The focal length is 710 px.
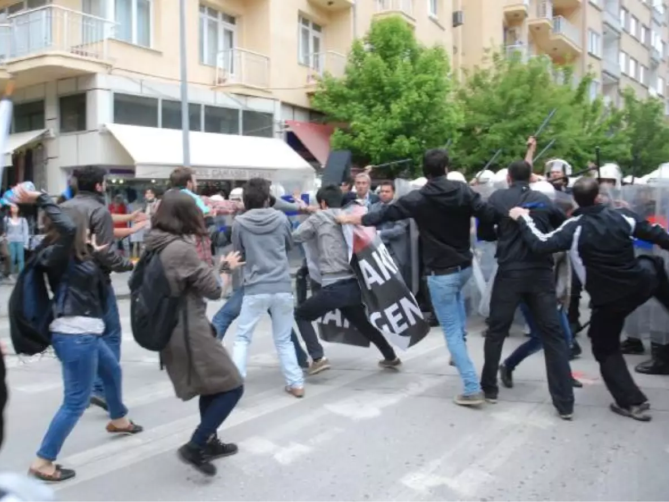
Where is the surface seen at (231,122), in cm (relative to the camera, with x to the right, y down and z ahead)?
(-295, -367, 2024)

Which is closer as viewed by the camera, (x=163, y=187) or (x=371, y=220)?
(x=371, y=220)

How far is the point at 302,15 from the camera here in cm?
2275

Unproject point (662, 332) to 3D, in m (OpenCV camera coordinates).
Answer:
(2.89, 0.72, 6.24)

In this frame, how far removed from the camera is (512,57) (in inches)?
935

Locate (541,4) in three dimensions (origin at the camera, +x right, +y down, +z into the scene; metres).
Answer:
(10.31, -12.31, 35.33)

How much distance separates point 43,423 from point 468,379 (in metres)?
3.13

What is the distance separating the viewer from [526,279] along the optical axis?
16.7 ft

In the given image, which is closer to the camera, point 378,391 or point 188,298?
point 188,298

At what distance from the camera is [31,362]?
24.0 feet

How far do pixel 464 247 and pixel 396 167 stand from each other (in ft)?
52.0

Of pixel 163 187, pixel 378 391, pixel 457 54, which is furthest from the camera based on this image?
pixel 457 54

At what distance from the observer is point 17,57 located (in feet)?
53.4

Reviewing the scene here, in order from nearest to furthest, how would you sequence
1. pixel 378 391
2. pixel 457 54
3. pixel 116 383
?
pixel 116 383 < pixel 378 391 < pixel 457 54

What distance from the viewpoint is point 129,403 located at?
5.67 meters

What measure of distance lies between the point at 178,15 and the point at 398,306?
14656 millimetres

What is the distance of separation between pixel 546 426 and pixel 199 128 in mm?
15896

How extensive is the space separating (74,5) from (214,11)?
456 cm

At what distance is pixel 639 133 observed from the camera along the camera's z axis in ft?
97.1

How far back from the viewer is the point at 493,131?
21526 mm

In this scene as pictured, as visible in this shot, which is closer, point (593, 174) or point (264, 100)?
point (593, 174)

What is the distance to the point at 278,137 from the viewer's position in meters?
21.4

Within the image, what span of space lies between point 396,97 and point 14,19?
33.9 feet
